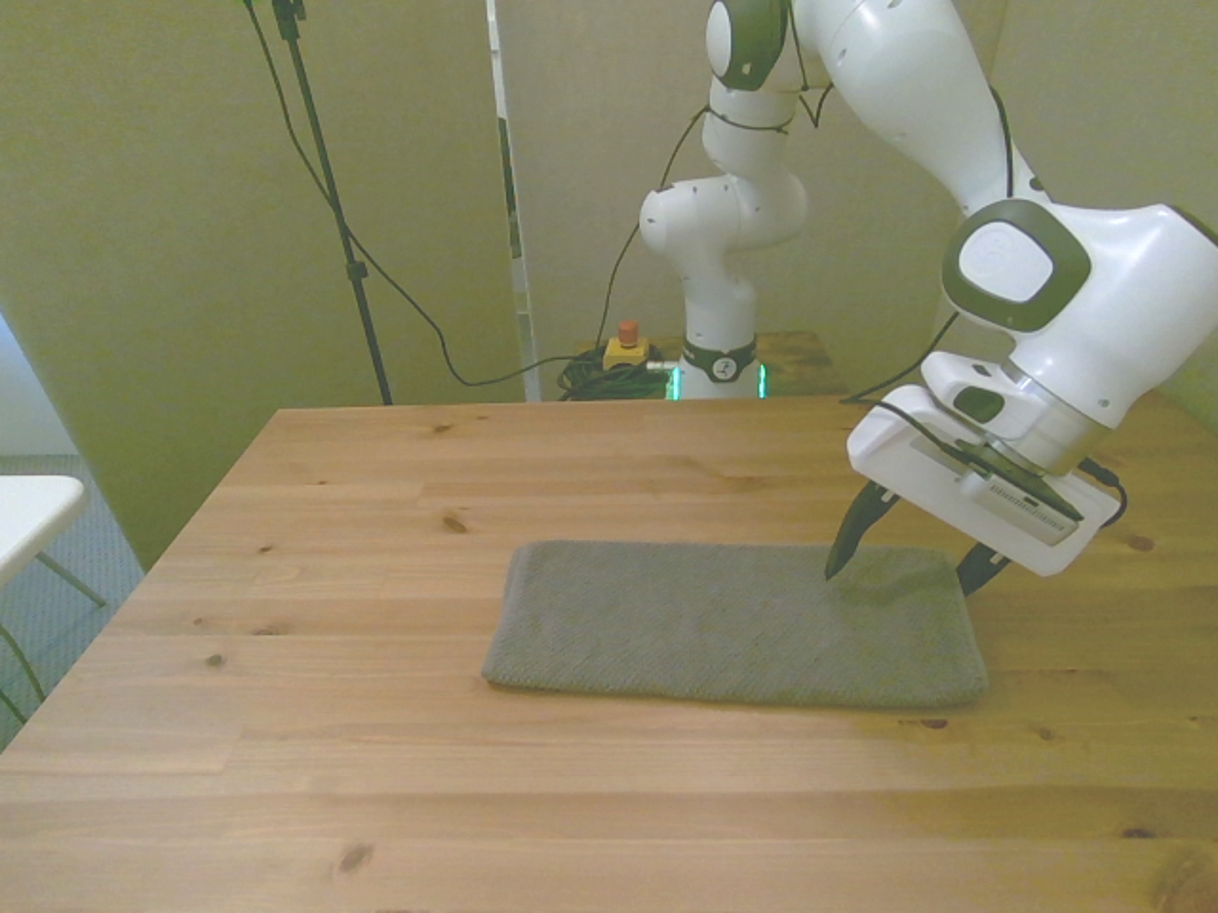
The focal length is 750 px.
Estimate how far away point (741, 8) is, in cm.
73.1
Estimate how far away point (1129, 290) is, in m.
0.481
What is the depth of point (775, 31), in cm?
72.2
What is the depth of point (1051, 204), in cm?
53.4
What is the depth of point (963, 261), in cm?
55.4
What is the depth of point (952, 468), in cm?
56.5
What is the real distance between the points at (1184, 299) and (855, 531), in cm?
26.5
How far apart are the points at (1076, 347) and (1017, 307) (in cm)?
4.6
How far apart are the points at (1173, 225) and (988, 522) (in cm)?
23.1
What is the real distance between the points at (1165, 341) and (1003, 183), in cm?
24.0
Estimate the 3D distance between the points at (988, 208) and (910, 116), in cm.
14.5
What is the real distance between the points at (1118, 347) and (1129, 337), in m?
0.008
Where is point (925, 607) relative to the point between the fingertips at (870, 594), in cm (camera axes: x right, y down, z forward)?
4.2, 0.9, -1.3
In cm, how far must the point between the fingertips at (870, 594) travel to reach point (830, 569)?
4.9
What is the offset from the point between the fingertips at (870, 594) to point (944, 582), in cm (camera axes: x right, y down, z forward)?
5.5, -1.3, -2.0
